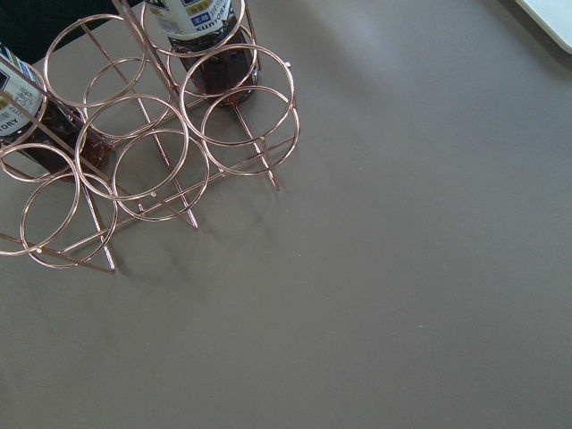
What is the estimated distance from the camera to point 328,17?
0.460 m

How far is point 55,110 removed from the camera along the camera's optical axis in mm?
350

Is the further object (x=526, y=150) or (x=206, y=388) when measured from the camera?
(x=526, y=150)

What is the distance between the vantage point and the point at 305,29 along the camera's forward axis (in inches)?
18.06

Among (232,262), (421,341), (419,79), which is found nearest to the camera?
(421,341)

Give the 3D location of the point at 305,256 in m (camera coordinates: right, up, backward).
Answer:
(0.018, -0.038, -0.393)

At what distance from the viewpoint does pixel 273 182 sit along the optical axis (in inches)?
16.35

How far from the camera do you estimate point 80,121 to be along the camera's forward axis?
1.242ft

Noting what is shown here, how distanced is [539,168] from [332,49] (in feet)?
0.791

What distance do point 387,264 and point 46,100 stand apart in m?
0.322

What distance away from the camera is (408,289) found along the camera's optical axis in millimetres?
378

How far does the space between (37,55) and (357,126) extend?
40.7cm

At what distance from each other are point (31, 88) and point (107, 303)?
19.8 centimetres

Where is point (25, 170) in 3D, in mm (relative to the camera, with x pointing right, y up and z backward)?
(-277, 50, -440)

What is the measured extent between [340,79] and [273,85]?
7.0cm

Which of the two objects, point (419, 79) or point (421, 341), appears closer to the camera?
point (421, 341)

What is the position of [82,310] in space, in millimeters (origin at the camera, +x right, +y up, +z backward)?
(-194, -89, -396)

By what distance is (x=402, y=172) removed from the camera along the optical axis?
1.335 feet

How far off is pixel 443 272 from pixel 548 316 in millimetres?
95

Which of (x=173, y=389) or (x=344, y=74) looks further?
(x=344, y=74)

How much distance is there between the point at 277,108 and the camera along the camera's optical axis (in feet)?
1.430

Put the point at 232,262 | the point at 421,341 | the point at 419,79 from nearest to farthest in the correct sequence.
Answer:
the point at 421,341
the point at 232,262
the point at 419,79

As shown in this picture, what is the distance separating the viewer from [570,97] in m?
0.414
